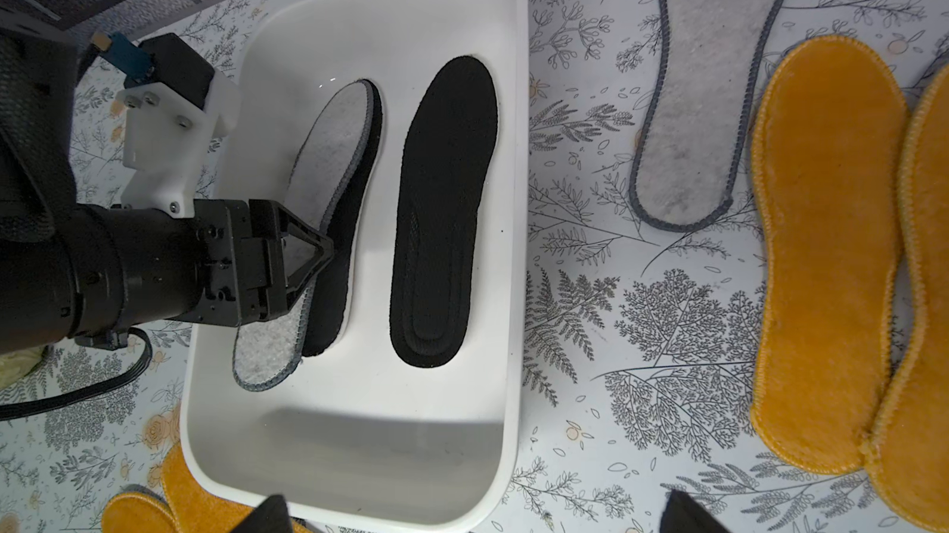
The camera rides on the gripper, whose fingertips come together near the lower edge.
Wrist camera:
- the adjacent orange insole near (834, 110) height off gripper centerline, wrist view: up by 7.0 cm
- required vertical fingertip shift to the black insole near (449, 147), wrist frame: up by 3.9 cm
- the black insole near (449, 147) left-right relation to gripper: left
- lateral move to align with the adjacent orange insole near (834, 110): right by 21.2 cm
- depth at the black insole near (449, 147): 31.8 cm
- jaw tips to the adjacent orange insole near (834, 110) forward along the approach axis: 19.4 cm
